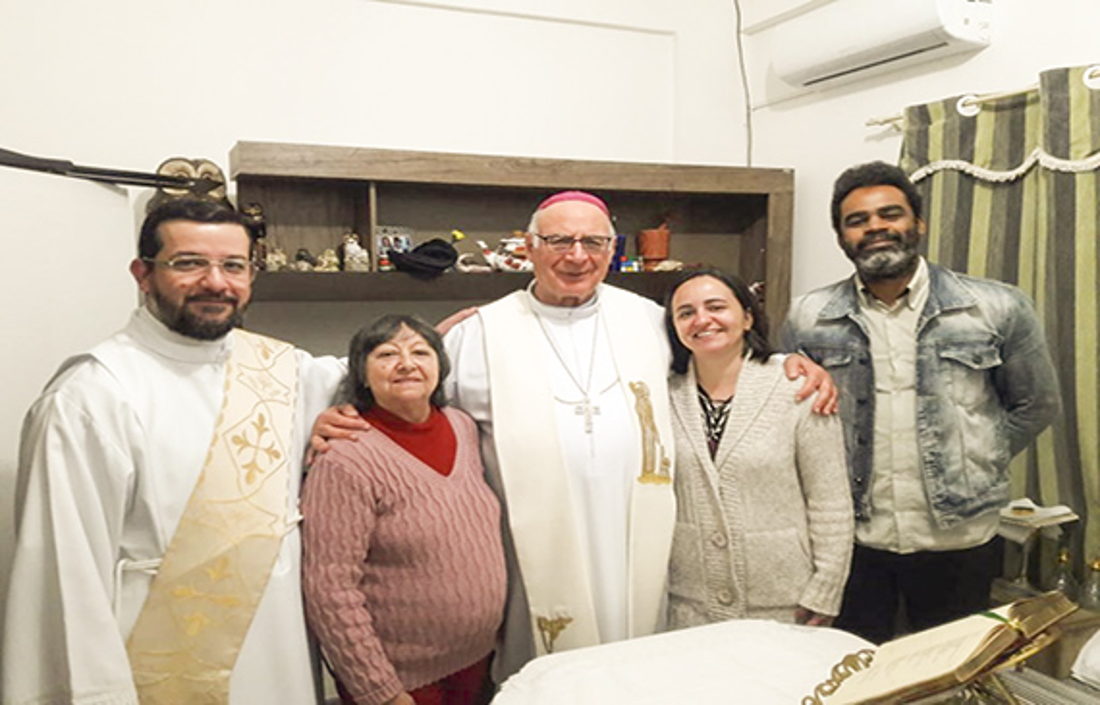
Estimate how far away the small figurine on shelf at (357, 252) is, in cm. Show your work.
Opposite edges: (354, 233), (354, 271)
Actual span ~ 14.1 cm
Span in the image = 271 - 233 = 38 px
Focal length ~ 830 px
Depth = focal length * actual span / span in the image = 830 * 14.1 / 38 = 308.0 cm
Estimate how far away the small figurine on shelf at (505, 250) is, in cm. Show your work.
Opposite edges: (476, 244), (527, 245)
Actual span ~ 20.2 cm
Span in the image = sqrt((527 - 476)**2 + (245 - 244)**2) = 51 px
Depth = focal length * actual span / span in the image = 830 * 20.2 / 51 = 328.7 cm
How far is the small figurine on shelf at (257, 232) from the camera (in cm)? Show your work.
Opposite edges: (250, 203), (267, 268)
Actual span ~ 23.8 cm
Span in the image = sqrt((267 - 250)**2 + (268 - 203)**2) = 67 px
Depth = focal length * actual span / span in the image = 830 * 23.8 / 67 = 294.8 cm
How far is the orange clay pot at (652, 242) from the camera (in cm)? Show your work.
Opposite edges: (653, 227), (653, 269)
Actual span ~ 18.0 cm
Span in the image = 269 - 227 = 42 px
Depth = focal length * actual span / span in the image = 830 * 18.0 / 42 = 355.7 cm
